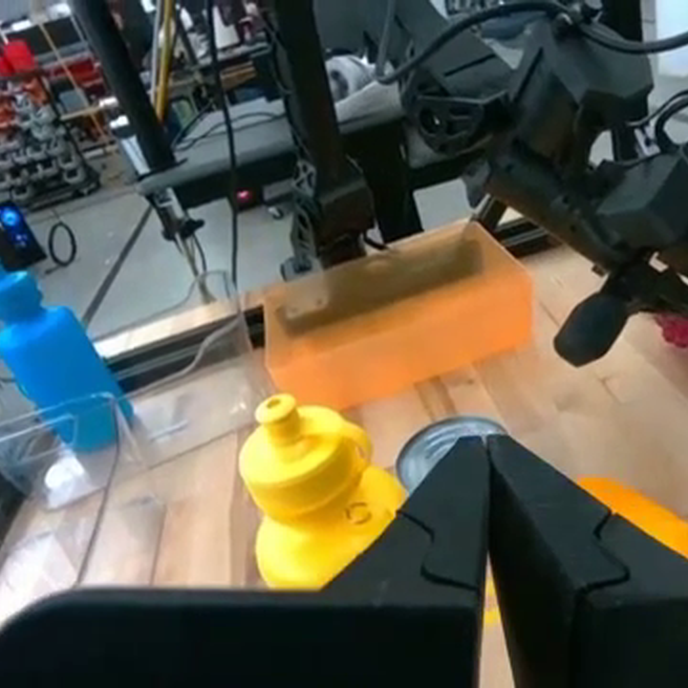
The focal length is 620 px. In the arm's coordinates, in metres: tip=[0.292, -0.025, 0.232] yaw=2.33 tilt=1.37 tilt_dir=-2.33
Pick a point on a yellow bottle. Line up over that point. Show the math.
Yellow bottle: at (329, 497)
Going straight down, the gripper lands: below the image
Offset right in the image ≈ -0.077 m
Offset up in the image ≈ 0.096 m
Image right, in the arm's axes = (cos(yaw), sin(yaw)) = (cos(2.33), sin(2.33)) = (-0.688, 0.725)
Image up, in the arm's axes = (-sin(yaw), cos(yaw)) = (-0.725, -0.688)
Move = offset right × image right + offset up × image up = -0.077 × (-0.688, 0.725) + 0.096 × (-0.725, -0.688) = (-0.017, -0.122) m
Goal = tip + move = (0.292, -0.025) + (-0.017, -0.122) = (0.275, -0.147) m
Length of the move = √((-0.017)² + (-0.122)²) = 0.123 m
Lined up before moving (within 0.02 m)? 0.123 ≥ 0.02, so no
